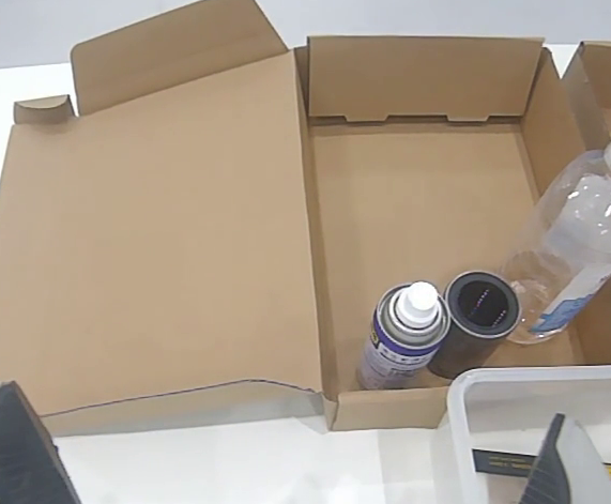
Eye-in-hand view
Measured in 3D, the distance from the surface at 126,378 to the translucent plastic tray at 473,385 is 8.8 in.
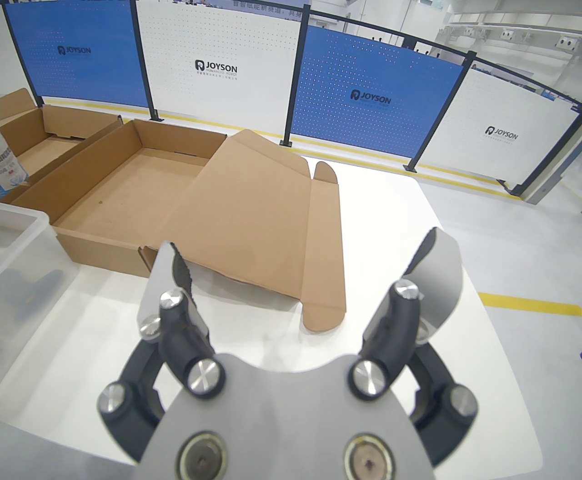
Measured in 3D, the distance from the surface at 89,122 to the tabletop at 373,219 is 25.8 in.
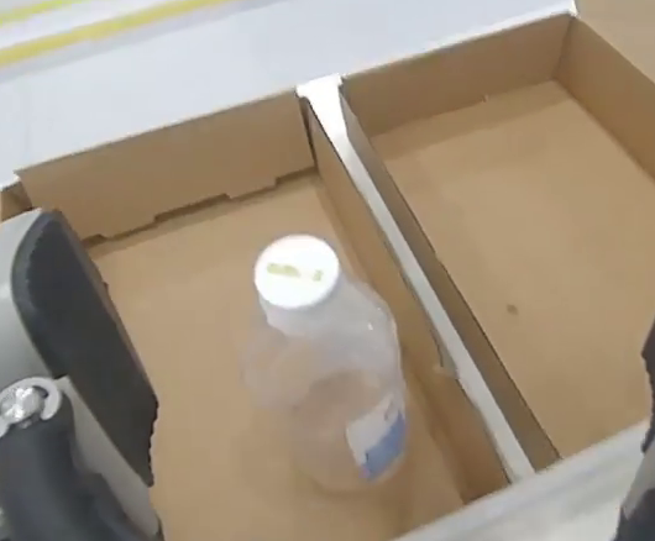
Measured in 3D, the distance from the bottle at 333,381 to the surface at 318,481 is 4.1 in.
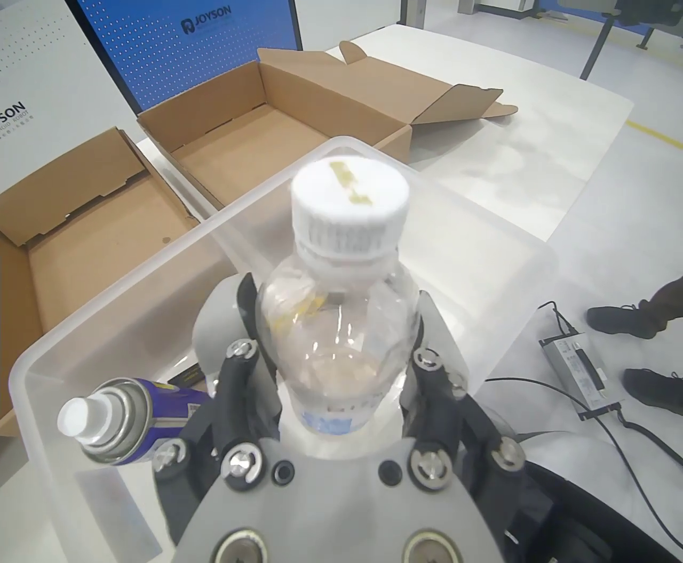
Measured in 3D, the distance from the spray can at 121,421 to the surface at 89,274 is 10.7 in.
